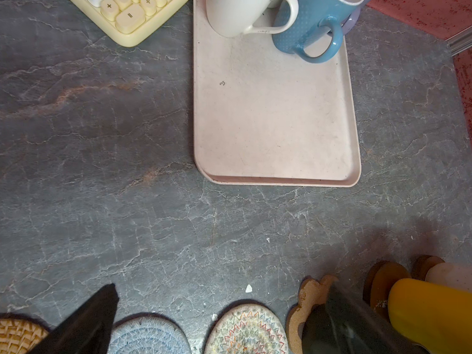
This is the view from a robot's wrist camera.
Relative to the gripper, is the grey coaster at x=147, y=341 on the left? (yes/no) yes
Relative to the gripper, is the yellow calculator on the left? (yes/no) yes
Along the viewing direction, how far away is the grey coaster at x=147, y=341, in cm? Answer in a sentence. That's 20.5 centimeters.
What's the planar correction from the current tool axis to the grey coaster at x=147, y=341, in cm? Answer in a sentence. You'd move 7.0 centimeters to the left and 13.9 centimeters down.
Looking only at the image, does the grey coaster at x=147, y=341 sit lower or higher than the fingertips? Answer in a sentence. In the image, the grey coaster at x=147, y=341 appears lower than the fingertips.
